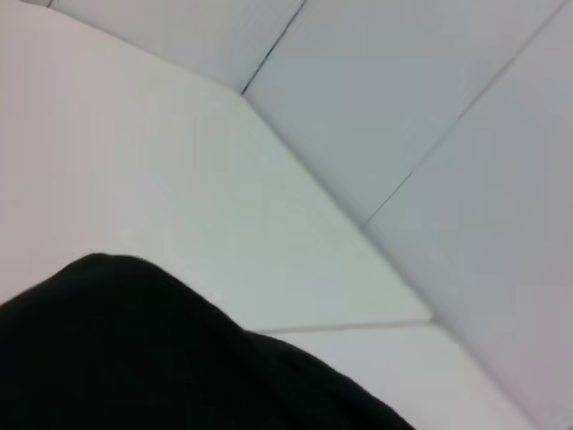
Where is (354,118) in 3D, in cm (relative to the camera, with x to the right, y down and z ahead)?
(11.6, -15.6, 85.2)

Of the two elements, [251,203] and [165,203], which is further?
[251,203]

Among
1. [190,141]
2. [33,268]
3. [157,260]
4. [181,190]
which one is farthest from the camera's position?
[190,141]

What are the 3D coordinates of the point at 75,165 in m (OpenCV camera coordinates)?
(-0.184, -0.048, 0.494)

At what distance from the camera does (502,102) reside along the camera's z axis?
0.703m

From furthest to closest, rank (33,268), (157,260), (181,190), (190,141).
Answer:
(190,141), (181,190), (157,260), (33,268)

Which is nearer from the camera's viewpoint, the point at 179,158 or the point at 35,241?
the point at 35,241

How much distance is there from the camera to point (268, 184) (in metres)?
0.746

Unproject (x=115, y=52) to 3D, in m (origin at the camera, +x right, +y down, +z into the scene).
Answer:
(-0.232, -0.235, 0.777)

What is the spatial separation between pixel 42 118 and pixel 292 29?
1.805 feet

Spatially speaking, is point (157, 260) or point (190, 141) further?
point (190, 141)

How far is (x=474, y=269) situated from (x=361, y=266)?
146mm

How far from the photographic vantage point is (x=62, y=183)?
0.460m

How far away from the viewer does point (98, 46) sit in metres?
0.751

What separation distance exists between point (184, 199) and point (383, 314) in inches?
10.57

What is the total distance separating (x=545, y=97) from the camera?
66.9cm

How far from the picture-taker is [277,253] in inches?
23.66

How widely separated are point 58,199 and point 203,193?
7.38 inches

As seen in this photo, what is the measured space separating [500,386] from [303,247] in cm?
30.0

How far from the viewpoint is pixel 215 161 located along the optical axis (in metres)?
0.691

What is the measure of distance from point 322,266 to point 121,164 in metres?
0.258

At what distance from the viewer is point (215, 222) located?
0.568 meters

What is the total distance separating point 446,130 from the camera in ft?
2.465
